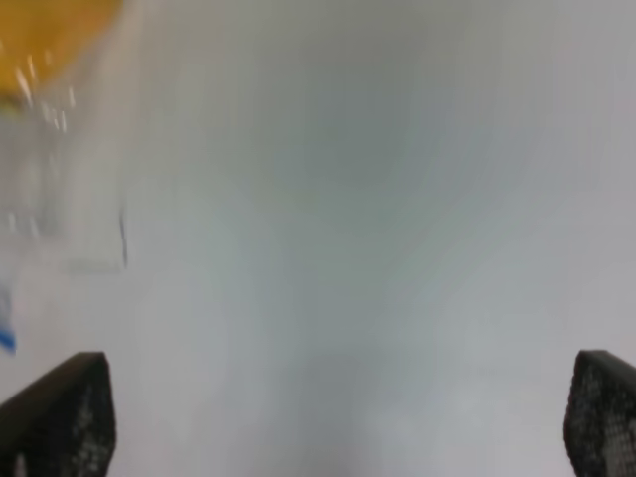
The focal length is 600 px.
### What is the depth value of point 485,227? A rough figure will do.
33 centimeters

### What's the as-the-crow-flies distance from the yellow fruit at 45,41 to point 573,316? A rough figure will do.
31 centimeters

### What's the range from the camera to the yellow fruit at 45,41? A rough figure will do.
31 centimeters

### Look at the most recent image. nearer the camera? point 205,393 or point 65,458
point 65,458

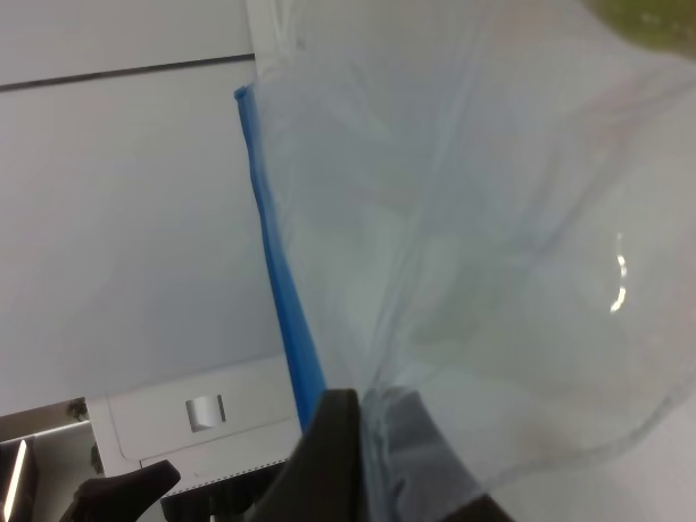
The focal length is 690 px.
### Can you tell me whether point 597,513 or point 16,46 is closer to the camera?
point 597,513

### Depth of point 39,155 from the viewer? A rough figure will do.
61 centimeters

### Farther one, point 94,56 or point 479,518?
point 94,56

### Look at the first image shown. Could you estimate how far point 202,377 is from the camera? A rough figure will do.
36 centimeters

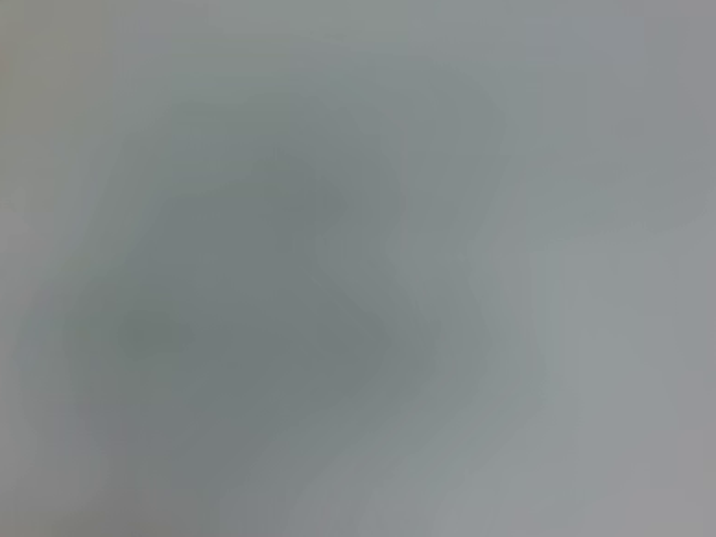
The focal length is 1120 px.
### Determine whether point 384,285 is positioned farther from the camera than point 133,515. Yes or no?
yes

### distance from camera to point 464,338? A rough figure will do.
45 centimeters

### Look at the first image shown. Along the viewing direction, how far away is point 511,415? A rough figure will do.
35 centimeters

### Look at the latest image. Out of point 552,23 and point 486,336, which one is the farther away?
point 552,23

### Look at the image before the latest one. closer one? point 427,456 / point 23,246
point 427,456

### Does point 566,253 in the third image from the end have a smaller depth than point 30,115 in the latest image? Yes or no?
yes

